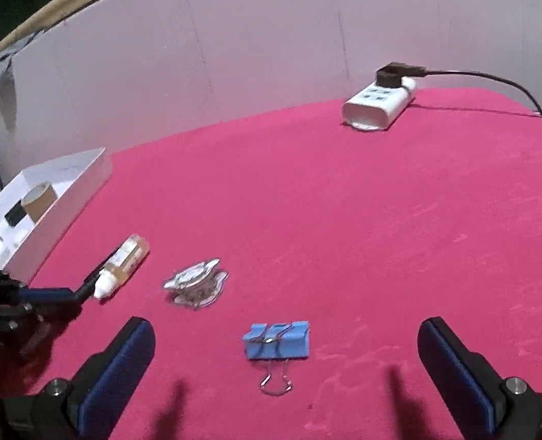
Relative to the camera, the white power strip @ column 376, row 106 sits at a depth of 304 millimeters.
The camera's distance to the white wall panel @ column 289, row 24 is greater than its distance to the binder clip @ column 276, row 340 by 209 millimeters.
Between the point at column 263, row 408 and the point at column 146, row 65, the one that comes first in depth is the point at column 263, row 408.
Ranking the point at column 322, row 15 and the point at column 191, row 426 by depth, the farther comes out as the point at column 322, row 15.
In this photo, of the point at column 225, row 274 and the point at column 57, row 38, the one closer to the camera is the point at column 225, row 274.
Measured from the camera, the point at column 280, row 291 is 188 millimeters away.
